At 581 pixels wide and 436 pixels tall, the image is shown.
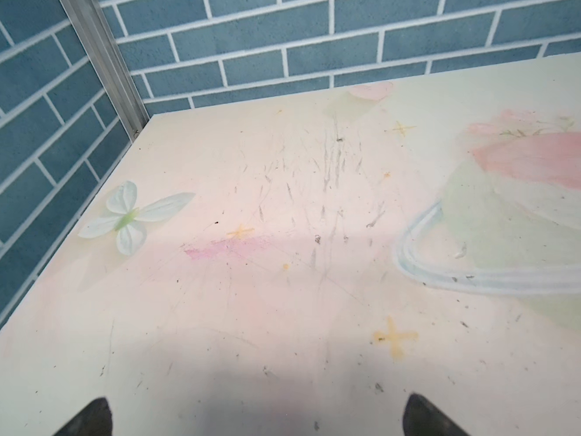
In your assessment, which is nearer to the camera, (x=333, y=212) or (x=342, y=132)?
(x=333, y=212)

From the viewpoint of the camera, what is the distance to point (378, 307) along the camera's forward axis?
0.628 feet

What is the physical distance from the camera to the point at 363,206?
25.7cm

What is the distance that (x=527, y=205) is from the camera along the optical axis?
9.40 inches

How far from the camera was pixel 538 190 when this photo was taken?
0.249 meters

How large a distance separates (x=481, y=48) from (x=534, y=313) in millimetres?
358

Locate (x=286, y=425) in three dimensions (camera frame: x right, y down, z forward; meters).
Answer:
(-0.003, 0.102, 0.149)

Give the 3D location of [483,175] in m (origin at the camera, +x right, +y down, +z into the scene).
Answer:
(0.156, -0.031, 0.267)

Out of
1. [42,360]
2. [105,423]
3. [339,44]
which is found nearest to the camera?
[105,423]

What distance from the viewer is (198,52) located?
42.5 centimetres

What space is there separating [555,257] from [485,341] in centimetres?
7.9

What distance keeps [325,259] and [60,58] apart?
0.403 meters

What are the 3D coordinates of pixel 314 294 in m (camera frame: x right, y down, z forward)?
(0.015, 0.050, 0.202)

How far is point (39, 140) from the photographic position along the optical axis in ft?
1.020

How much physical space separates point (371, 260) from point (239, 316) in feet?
0.329

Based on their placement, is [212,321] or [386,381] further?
[212,321]

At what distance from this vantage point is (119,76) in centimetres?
42.4

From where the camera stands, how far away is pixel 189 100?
1.543 ft

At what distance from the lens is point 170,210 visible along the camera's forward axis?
28.3 cm

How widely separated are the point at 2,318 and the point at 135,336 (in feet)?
0.619

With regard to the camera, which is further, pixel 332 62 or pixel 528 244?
pixel 332 62

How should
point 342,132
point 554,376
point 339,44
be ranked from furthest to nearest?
point 339,44
point 342,132
point 554,376

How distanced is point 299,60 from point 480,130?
243 mm
